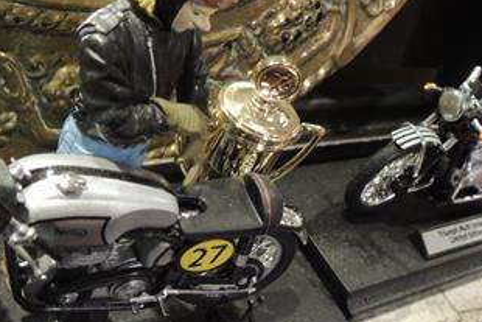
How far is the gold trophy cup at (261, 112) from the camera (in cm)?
31.6
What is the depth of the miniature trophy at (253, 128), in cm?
31.6
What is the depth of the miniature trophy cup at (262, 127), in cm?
31.6
